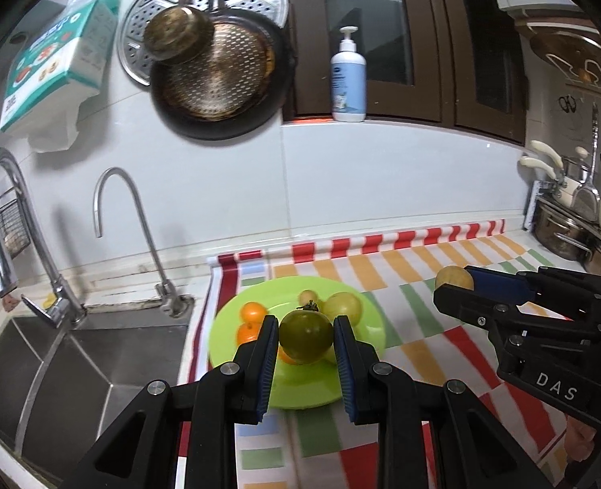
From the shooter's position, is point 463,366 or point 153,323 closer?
point 463,366

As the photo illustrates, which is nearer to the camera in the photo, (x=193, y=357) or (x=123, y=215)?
(x=193, y=357)

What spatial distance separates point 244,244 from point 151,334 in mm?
235

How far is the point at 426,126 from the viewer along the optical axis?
430mm

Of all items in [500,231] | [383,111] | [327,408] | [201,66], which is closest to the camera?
[327,408]

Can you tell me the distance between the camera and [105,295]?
0.405m

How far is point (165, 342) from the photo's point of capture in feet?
1.056

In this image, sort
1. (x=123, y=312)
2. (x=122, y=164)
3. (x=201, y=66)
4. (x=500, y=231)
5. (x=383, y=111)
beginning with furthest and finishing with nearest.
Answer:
(x=500, y=231) > (x=383, y=111) > (x=123, y=312) > (x=122, y=164) > (x=201, y=66)

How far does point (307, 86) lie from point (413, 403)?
1.592 ft

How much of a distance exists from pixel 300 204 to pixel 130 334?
38.2 cm

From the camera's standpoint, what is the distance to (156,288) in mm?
322

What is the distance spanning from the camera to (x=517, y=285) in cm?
10.9

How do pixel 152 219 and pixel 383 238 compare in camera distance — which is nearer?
pixel 152 219

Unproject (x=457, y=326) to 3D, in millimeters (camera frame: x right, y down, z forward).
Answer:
(222, 113, 285)

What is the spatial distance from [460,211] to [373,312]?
378 mm

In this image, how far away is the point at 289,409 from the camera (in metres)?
0.211

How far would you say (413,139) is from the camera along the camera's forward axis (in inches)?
15.91

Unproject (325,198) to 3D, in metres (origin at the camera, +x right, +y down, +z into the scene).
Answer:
(0.045, -0.082, 0.437)

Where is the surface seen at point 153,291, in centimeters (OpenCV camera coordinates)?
(-28.6, 8.7, 41.2)

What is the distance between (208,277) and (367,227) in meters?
0.321

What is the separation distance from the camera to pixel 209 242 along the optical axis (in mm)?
439

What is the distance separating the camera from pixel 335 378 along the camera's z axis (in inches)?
9.11

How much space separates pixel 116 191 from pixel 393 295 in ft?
1.699
